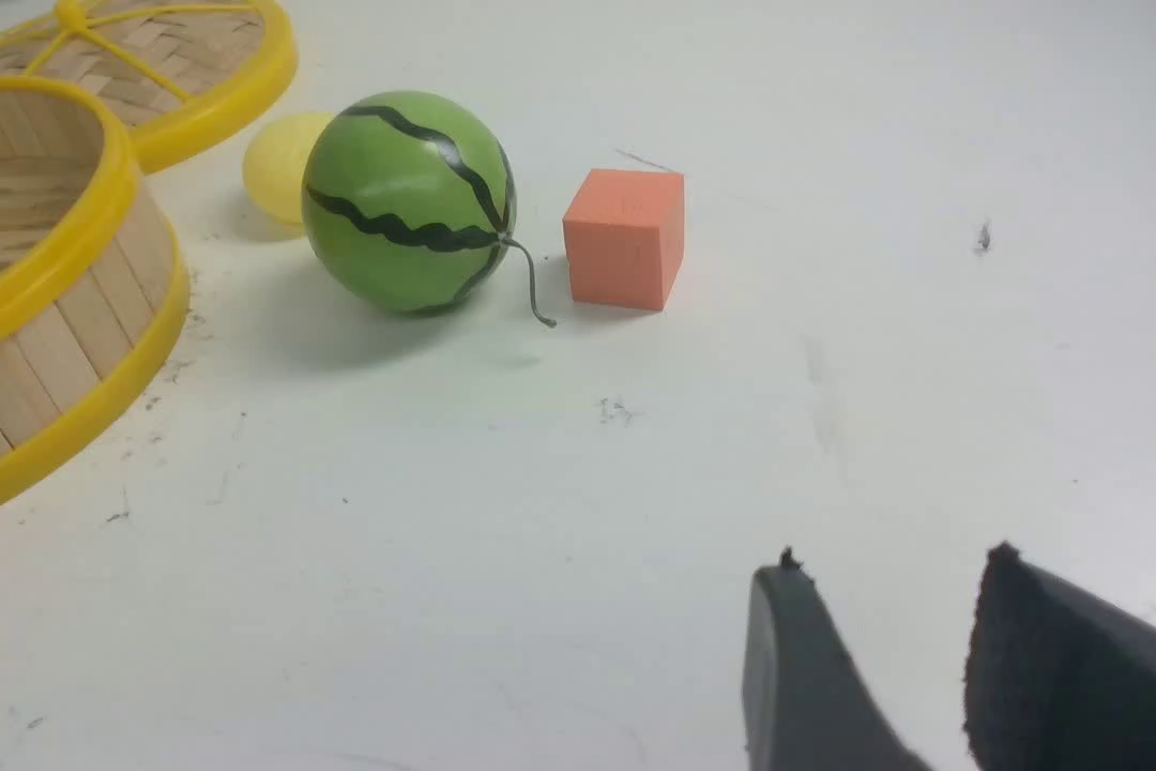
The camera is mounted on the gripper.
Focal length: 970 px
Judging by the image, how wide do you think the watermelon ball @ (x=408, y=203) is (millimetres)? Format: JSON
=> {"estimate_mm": 74}
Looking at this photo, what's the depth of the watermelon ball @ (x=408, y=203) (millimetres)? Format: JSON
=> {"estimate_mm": 318}
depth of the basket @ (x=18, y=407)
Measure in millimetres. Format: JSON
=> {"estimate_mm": 316}
